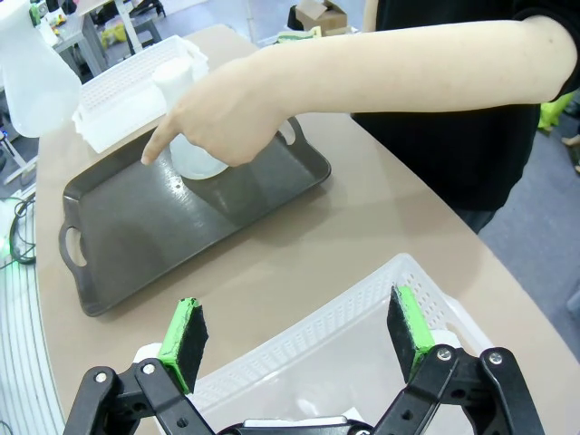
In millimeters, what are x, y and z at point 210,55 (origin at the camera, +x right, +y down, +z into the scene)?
(-195, -409, 710)

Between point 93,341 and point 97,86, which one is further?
point 97,86

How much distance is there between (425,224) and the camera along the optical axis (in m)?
0.402

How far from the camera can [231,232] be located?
0.393m

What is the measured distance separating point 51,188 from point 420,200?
0.667m

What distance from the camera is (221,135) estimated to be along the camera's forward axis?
0.897 ft

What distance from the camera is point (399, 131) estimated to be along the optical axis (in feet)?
1.623

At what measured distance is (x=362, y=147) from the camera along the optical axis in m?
0.485

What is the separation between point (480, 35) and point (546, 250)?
146.6cm

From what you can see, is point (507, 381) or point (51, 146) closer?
point (507, 381)

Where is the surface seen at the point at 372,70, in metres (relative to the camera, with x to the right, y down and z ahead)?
(0.065, -0.122, 0.235)

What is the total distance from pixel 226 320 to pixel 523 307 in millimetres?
361

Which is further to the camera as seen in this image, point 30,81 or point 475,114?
point 475,114

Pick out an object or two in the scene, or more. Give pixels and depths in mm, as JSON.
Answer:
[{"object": "tray", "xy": [118, 235], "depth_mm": 445}]

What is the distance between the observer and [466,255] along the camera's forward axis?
0.371 m

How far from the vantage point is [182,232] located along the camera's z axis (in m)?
0.432

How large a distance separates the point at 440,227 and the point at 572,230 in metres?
1.502

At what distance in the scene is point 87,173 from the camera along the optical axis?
1.636 ft
